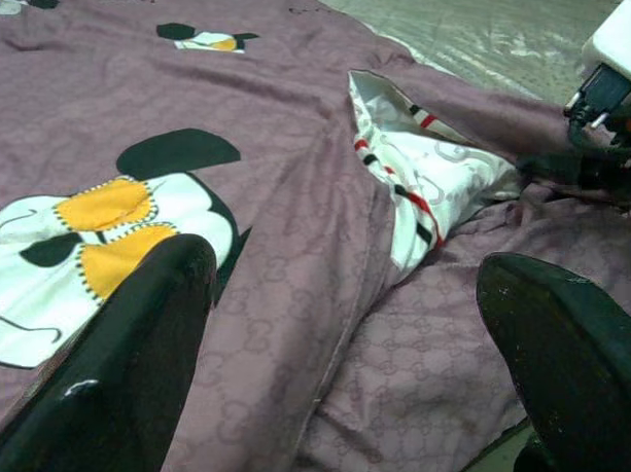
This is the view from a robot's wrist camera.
Comparing the point at (x=418, y=161) and the point at (x=318, y=45), the more distant object is the point at (x=318, y=45).
Relative to the camera, the point at (x=554, y=398) sits at a depth of 72 mm.
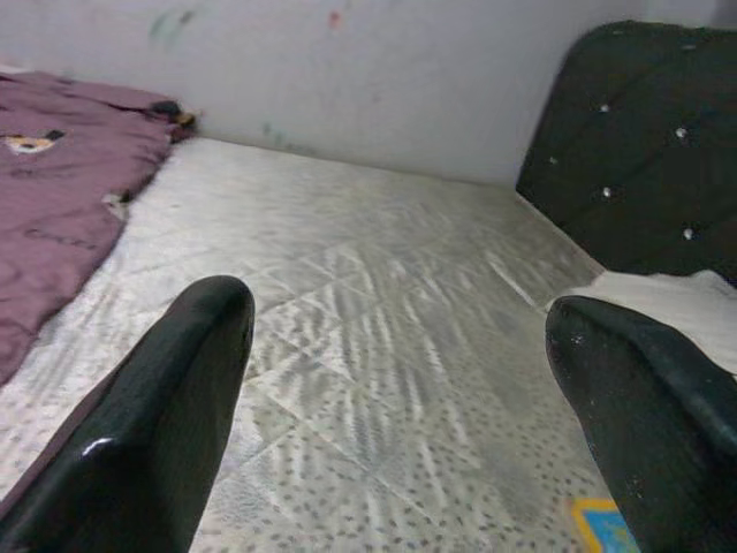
Comparing the point at (x=661, y=517) and the point at (x=399, y=398), the more distant object is the point at (x=399, y=398).
Relative to the camera, the point at (x=287, y=492) sits at a depth of 470 mm.
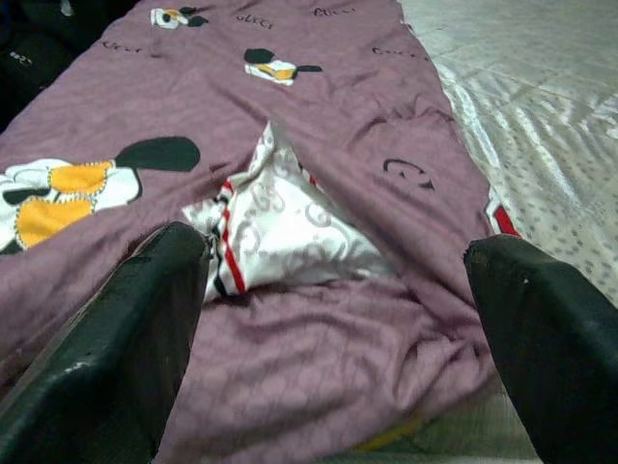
Comparing the point at (x=516, y=27) and the point at (x=231, y=358), the more distant object is the point at (x=516, y=27).
Relative to the camera, the point at (x=285, y=206) sits at a depth of 359 mm.
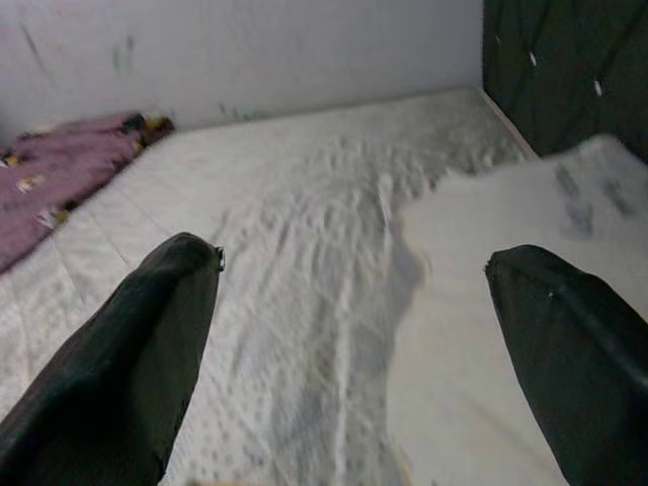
Comparing the point at (x=419, y=326) and the point at (x=489, y=273), the more distant object is the point at (x=419, y=326).
Relative to the camera, the point at (x=212, y=284) sits at a depth of 99 mm.
